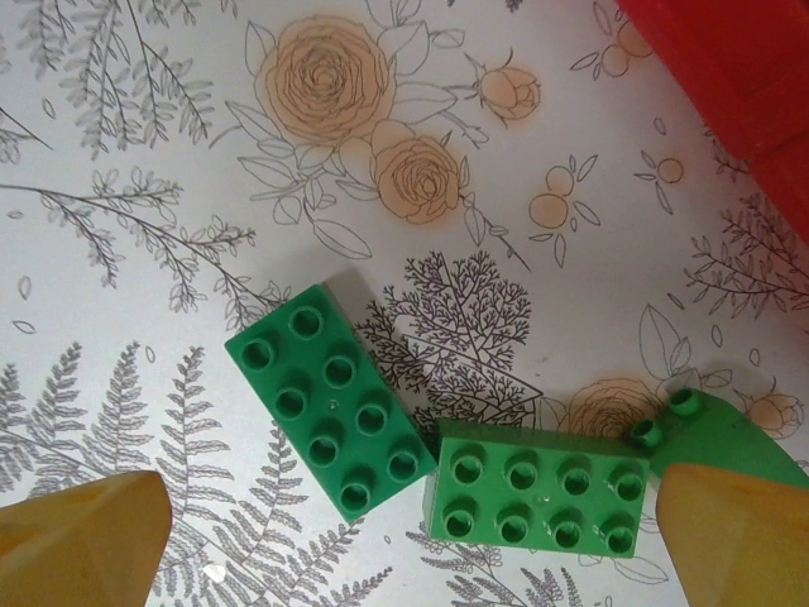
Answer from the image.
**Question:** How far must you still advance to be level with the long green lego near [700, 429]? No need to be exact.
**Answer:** About 5 cm

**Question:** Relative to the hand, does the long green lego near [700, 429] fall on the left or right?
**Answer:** Right

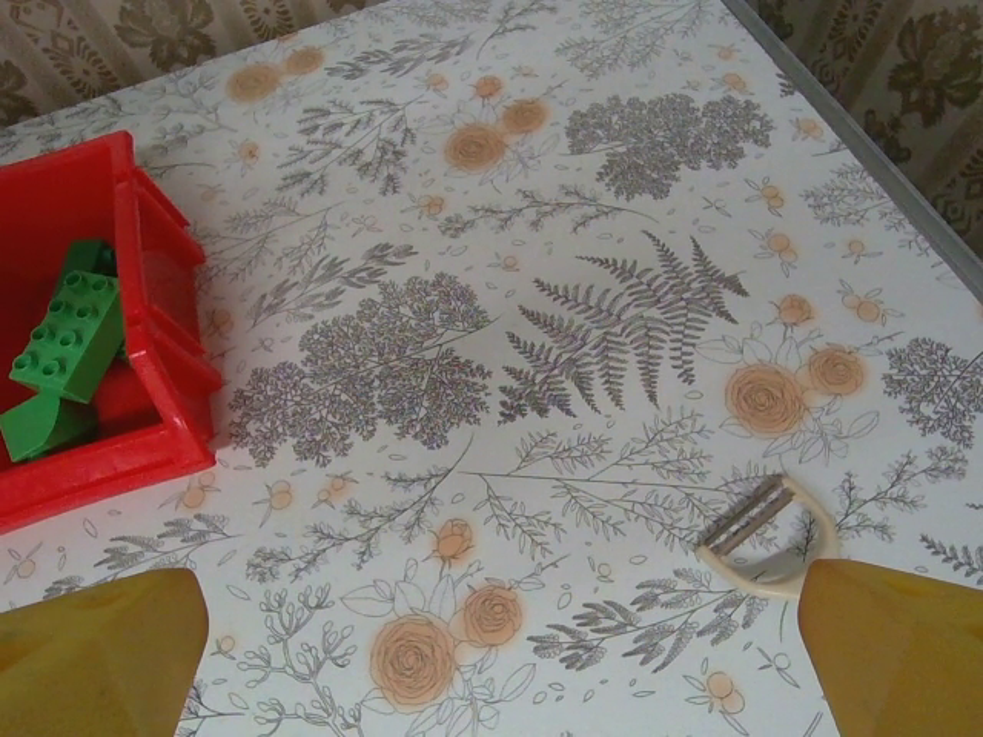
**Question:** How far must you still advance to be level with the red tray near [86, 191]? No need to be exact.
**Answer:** About 27 cm

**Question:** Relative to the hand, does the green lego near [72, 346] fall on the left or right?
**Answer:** Left

